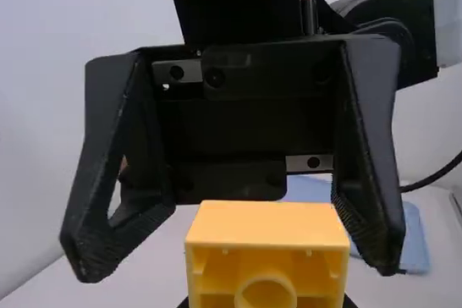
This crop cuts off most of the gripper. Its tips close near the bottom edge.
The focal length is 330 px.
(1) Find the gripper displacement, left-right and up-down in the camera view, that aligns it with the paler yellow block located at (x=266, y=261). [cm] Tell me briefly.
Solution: Approximately 0.0 centimetres to the right and 2.9 centimetres up.
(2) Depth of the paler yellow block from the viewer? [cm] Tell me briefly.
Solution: Depth: 6.8 centimetres.
